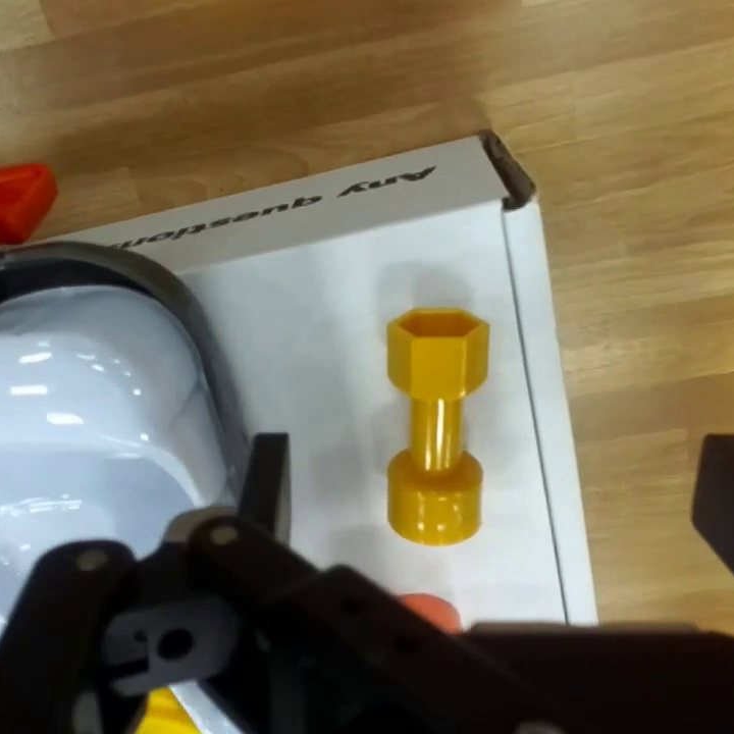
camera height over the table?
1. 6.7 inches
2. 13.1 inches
2. 13.1 inches
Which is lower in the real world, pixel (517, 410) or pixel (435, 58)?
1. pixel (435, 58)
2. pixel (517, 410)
1. pixel (435, 58)
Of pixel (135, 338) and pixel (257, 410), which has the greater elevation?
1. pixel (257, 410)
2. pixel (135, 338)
2. pixel (135, 338)
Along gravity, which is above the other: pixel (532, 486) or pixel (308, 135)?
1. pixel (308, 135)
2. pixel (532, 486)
2. pixel (532, 486)
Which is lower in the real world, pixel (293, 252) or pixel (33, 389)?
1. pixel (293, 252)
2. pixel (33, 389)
1. pixel (293, 252)
